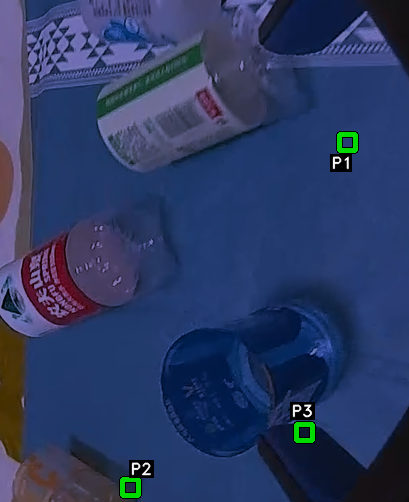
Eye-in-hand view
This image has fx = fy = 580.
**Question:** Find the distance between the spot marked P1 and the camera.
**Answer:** approximately 12.3 in

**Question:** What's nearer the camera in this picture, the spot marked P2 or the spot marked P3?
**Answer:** the spot marked P3

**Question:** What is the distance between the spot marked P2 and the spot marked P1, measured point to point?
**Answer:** approximately 11.6 in

